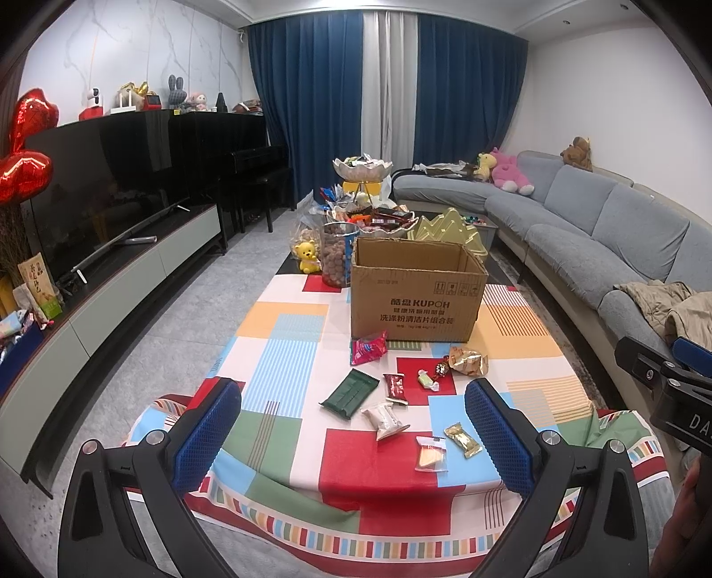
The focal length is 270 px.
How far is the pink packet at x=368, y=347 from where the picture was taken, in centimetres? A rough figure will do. Approximately 46 centimetres.
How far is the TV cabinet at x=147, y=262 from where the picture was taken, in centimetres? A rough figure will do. Approximately 105 centimetres.
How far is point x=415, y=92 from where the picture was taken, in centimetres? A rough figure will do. Approximately 214 centimetres.
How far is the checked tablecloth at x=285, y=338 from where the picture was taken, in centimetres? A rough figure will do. Approximately 52 centimetres.
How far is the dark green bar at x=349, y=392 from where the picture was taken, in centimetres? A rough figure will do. Approximately 40 centimetres.
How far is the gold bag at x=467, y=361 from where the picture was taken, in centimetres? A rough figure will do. Approximately 41 centimetres.
